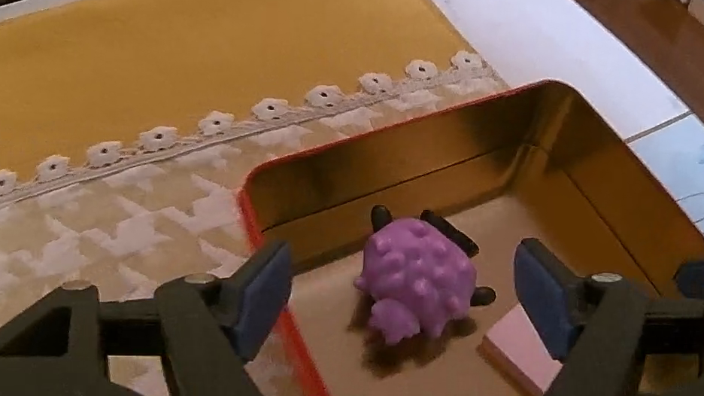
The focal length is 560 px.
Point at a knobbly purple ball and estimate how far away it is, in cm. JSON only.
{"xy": [420, 281], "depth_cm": 21.9}
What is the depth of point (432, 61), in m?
0.392
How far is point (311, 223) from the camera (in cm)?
27.6
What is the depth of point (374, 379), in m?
0.234
